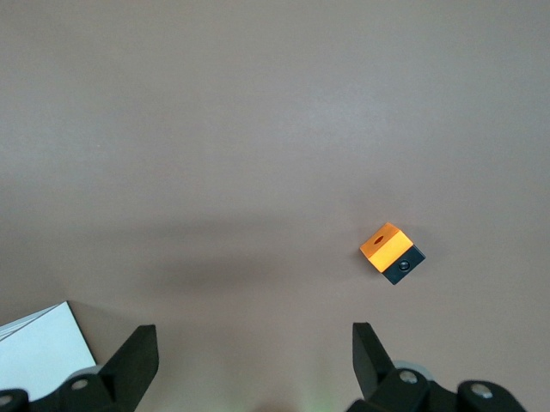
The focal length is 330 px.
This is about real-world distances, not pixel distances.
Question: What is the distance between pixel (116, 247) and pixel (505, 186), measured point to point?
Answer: around 734 mm

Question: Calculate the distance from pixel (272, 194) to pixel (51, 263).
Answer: around 461 mm

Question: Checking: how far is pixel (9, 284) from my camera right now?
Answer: around 661 mm

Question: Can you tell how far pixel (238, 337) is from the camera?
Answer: around 659 mm

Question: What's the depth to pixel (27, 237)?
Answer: around 646 mm

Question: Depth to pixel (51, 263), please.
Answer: around 652 mm

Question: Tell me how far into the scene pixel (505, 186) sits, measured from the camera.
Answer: around 593 mm

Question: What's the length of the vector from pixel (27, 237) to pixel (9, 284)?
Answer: around 108 mm

